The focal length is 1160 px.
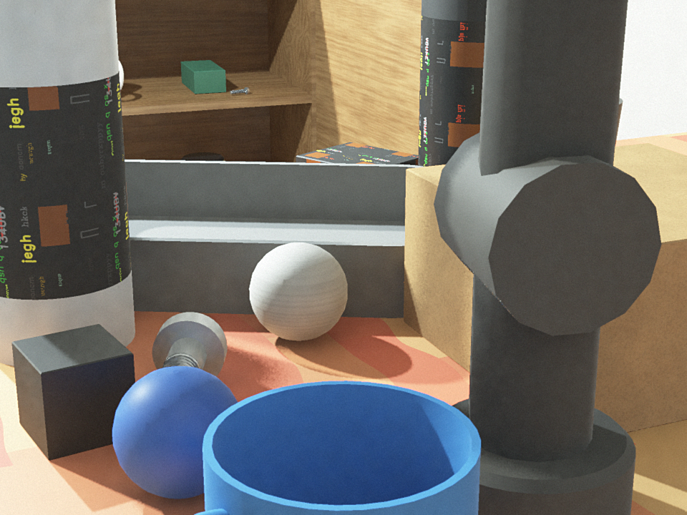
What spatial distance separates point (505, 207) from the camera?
415 mm

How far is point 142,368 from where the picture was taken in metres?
0.637

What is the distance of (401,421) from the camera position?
1.391 feet

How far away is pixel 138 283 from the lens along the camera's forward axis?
714 millimetres

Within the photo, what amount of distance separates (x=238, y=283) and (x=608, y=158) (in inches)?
12.70

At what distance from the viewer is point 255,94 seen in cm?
193.2

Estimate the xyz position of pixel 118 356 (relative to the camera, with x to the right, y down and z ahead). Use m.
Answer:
(-0.105, 0.046, 0.542)

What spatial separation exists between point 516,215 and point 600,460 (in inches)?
4.54

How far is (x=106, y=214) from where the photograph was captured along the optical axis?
0.632 m

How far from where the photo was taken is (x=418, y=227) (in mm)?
666

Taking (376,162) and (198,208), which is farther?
(376,162)

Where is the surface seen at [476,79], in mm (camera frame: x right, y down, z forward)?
(99, -132, 859)

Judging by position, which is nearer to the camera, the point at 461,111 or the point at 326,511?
the point at 326,511

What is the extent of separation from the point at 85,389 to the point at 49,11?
19.2 centimetres

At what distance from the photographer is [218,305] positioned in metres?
0.715

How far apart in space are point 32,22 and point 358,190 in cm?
35.8

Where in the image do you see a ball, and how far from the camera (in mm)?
(298, 291), 642 mm

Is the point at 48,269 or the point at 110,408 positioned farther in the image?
the point at 48,269
